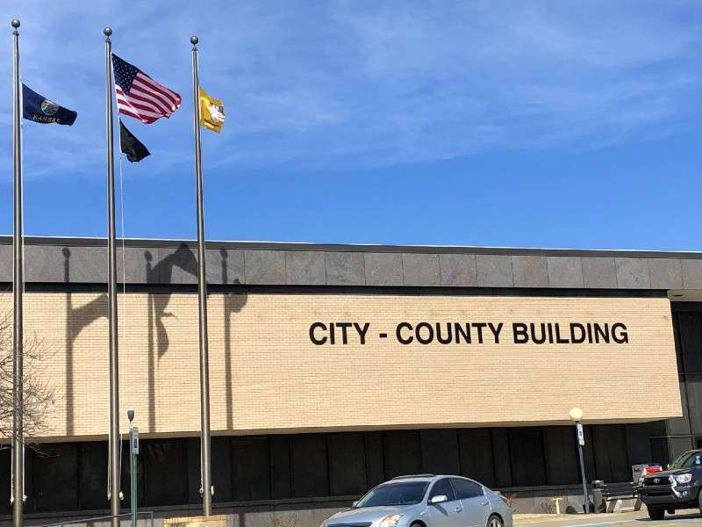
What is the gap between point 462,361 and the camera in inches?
1373

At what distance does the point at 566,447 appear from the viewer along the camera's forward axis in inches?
1497

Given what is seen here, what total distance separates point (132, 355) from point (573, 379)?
47.4 ft

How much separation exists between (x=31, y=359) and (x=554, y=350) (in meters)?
16.7

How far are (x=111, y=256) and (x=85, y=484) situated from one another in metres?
8.06

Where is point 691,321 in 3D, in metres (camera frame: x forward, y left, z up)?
(41.41, -13.01, -2.23)

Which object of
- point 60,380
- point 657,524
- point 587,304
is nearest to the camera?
point 657,524

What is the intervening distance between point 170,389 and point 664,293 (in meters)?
17.9

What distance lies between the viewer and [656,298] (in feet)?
124

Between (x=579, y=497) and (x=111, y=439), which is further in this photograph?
(x=579, y=497)

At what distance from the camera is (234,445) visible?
112 feet

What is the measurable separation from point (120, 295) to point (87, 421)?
3.76 meters

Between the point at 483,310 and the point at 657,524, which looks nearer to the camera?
the point at 657,524

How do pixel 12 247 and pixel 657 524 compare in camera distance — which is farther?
pixel 12 247

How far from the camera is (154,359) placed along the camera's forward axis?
31.6 meters

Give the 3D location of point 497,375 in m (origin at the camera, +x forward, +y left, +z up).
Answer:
(35.09, -4.74, -3.63)

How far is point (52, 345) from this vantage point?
30.8 m

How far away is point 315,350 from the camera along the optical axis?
33344mm

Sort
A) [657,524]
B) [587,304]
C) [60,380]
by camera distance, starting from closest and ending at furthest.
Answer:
[657,524]
[60,380]
[587,304]

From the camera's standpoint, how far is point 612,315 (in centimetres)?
3684

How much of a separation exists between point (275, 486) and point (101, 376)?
22.8 ft

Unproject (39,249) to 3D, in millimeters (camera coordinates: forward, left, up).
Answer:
(31672, 9107, 424)

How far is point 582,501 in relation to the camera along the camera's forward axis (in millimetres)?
37219
